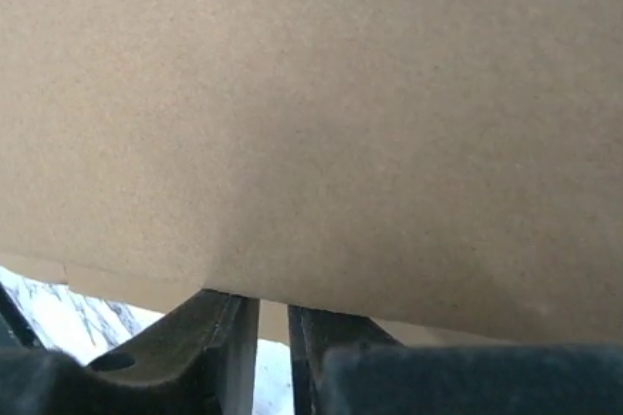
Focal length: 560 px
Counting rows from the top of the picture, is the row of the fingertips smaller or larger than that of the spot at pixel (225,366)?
smaller
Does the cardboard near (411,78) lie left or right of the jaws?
right
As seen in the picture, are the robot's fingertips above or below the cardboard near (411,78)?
below
